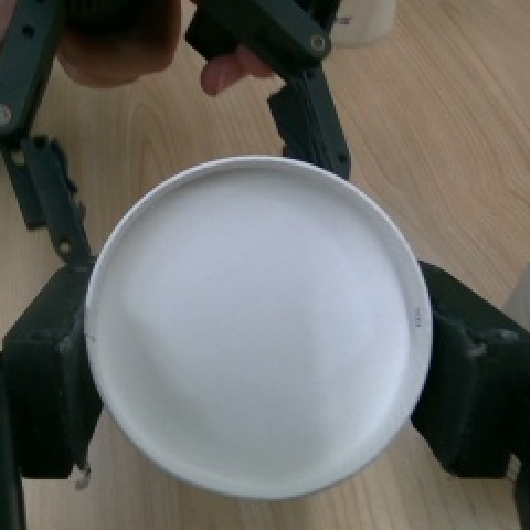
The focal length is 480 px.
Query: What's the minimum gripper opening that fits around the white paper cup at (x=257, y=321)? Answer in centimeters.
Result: Maybe 5.4cm.
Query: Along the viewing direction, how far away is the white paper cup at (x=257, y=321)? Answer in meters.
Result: Roughly 0.078m.
